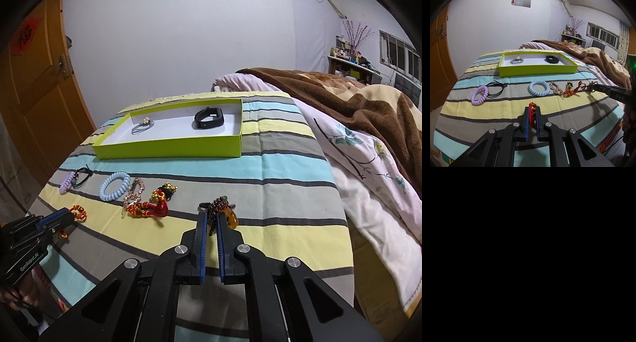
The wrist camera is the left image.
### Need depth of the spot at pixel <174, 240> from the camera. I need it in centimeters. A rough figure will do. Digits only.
14

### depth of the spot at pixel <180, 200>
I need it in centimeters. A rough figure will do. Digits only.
18

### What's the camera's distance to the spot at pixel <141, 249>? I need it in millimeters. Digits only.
138

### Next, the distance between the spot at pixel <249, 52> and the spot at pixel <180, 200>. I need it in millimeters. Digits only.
1554

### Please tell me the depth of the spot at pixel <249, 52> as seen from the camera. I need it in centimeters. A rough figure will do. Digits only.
113

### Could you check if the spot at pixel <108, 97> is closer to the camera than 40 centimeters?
No.

